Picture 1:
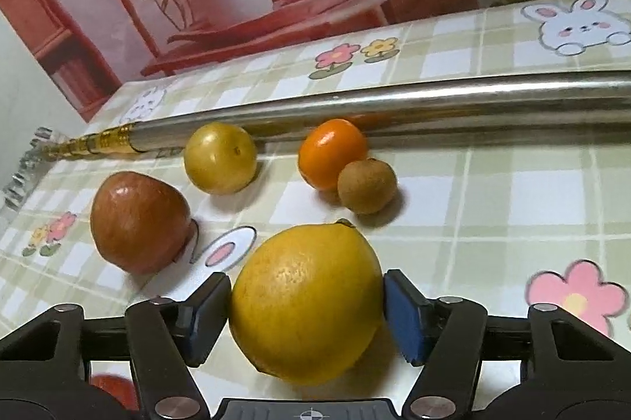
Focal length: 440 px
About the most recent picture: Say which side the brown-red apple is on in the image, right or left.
Left.
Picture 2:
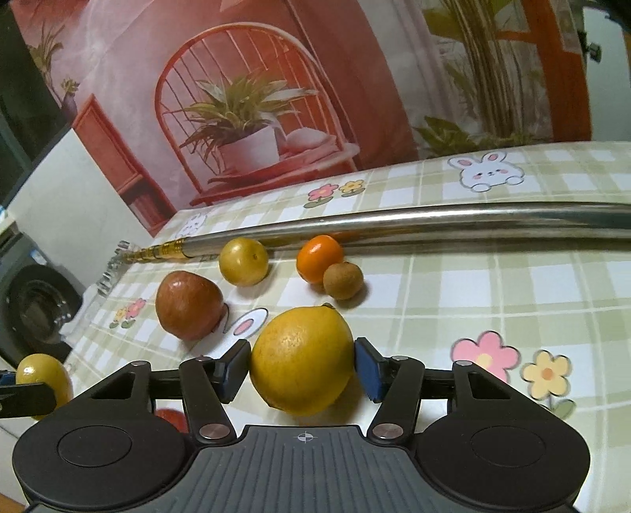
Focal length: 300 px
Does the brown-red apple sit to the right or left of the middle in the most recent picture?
Left.
